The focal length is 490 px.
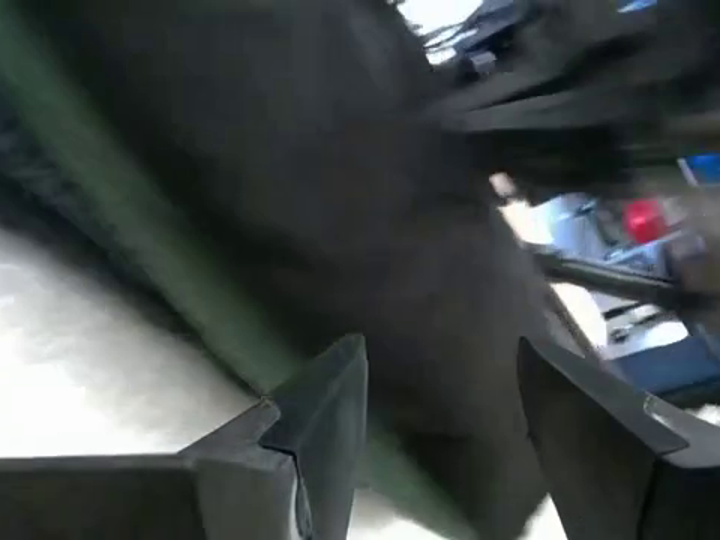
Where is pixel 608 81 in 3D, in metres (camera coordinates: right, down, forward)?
(0.094, -0.071, 0.177)

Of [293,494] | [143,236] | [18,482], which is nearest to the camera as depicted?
[18,482]

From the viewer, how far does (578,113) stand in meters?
0.176

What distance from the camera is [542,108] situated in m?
0.183

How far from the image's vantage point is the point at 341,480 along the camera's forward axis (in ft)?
0.261

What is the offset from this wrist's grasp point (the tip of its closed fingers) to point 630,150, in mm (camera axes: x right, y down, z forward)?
(84, -65, 68)

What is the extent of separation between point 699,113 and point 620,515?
164 mm

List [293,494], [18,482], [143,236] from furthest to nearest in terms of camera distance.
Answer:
1. [143,236]
2. [293,494]
3. [18,482]

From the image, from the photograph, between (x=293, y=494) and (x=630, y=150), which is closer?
(x=293, y=494)

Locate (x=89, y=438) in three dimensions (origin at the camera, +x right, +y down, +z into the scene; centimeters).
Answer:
(-8.6, 5.4, 16.0)

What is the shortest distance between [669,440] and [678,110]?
0.517ft

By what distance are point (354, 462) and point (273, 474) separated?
0.043 meters

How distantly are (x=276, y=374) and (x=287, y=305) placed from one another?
0.026m

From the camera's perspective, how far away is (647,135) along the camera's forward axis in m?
0.170

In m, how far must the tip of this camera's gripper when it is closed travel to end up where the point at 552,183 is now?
0.123

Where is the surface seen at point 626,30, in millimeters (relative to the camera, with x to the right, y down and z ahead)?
(100, -90, 175)

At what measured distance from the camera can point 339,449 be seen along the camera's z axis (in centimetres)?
7.9

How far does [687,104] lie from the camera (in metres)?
0.168

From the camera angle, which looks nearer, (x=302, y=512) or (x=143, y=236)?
(x=302, y=512)

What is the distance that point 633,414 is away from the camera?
0.211 feet

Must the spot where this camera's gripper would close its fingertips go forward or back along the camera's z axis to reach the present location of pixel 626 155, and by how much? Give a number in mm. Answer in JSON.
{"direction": "forward", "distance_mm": 70}

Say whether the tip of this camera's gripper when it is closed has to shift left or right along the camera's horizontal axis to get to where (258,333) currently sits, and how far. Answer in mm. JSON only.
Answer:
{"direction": "left", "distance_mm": 55}

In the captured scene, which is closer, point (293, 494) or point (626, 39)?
point (293, 494)

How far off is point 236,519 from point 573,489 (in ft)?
0.191

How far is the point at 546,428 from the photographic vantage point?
0.282ft

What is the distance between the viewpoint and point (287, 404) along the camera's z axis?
73 millimetres
